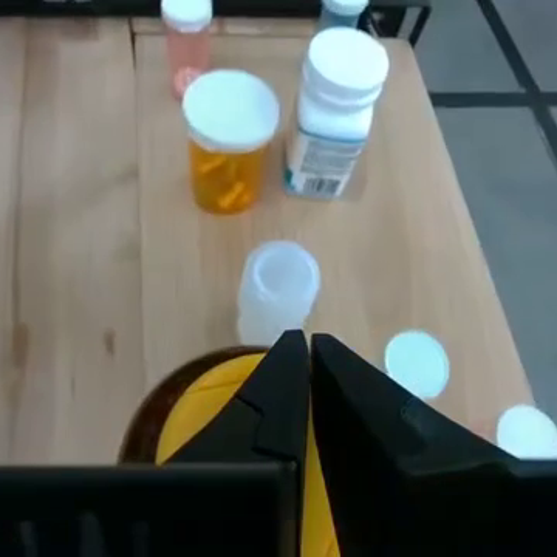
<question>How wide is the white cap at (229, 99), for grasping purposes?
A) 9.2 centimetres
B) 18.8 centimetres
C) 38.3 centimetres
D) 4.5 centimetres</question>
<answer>D) 4.5 centimetres</answer>
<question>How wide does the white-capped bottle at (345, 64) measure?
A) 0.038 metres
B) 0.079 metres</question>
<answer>A) 0.038 metres</answer>
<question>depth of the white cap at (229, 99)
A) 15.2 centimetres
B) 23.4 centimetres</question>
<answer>B) 23.4 centimetres</answer>
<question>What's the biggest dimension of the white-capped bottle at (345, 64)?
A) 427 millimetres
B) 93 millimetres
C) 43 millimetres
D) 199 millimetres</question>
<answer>B) 93 millimetres</answer>
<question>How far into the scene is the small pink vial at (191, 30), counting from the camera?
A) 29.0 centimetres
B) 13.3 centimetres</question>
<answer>A) 29.0 centimetres</answer>
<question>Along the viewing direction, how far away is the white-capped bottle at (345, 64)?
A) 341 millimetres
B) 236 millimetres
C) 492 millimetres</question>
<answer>B) 236 millimetres</answer>
